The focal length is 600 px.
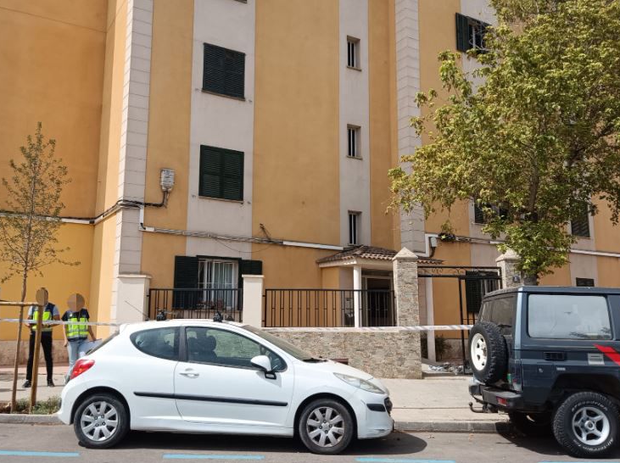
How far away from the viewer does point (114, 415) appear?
7.06 metres

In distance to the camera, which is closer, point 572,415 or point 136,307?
point 572,415

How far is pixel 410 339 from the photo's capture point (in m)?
13.0

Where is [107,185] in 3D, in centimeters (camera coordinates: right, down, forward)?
(-565, -129, 1638)

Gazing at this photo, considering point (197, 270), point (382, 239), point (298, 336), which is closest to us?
point (298, 336)

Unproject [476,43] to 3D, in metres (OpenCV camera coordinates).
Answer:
(5.92, -6.70, 21.33)

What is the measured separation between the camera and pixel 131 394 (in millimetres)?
6987

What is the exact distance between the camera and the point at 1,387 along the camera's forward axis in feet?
38.3

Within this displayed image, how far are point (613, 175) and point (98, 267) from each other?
12.9m

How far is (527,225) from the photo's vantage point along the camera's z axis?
11.4 metres

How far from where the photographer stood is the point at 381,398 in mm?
7184

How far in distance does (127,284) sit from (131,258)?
1.18m

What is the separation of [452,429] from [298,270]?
891cm

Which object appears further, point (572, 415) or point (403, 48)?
point (403, 48)

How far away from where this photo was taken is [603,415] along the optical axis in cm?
723

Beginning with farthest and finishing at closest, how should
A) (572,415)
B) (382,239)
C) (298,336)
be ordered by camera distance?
(382,239)
(298,336)
(572,415)

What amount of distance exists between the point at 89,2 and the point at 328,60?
25.2 ft

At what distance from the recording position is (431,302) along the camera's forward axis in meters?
17.6

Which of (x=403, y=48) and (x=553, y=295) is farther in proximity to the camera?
(x=403, y=48)

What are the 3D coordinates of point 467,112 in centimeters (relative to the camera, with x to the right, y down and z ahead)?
(320, -242, 1218)

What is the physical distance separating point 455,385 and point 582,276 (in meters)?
12.1

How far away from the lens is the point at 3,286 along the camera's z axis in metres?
15.7

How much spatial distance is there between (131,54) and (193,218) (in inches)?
181
